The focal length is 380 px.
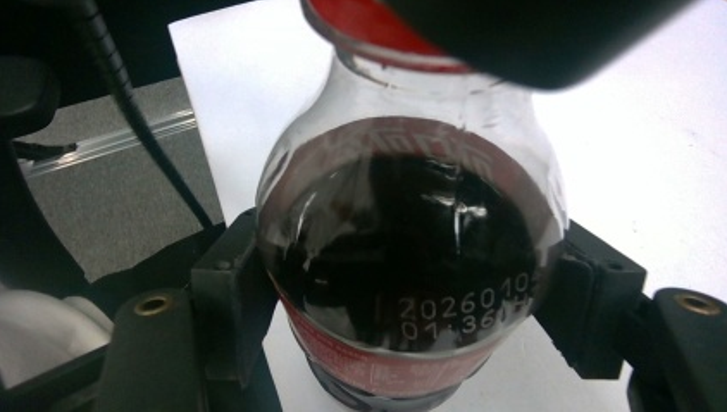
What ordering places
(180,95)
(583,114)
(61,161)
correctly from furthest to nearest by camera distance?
(180,95) > (61,161) > (583,114)

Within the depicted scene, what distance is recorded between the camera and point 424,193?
0.06m

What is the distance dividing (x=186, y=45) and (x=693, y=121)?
0.42 meters

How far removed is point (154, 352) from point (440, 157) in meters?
0.05

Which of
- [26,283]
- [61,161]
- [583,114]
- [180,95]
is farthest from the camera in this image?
[180,95]

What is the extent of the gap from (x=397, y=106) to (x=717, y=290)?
0.23 m

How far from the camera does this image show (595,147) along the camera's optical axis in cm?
25.6

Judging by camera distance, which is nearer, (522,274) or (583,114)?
(522,274)

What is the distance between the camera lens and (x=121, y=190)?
107.5 centimetres

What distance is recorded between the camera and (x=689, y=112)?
270 mm

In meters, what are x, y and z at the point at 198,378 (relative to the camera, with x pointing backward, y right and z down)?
(-0.051, -0.023, 0.024)

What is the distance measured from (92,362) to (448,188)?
67 mm

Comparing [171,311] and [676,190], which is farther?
[676,190]

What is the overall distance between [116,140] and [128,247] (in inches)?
17.02

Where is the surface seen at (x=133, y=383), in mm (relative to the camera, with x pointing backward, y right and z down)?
(-50, -31, 24)

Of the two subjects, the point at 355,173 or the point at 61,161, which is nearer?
the point at 355,173

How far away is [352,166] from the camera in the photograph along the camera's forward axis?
0.07 metres

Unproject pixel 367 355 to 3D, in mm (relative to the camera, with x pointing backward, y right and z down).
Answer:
(-71, 1, 28)

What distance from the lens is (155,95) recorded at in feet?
4.31

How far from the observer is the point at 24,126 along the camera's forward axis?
0.26 metres

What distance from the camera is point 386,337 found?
68 mm

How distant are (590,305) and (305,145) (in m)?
0.06

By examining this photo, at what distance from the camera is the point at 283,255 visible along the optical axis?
73mm
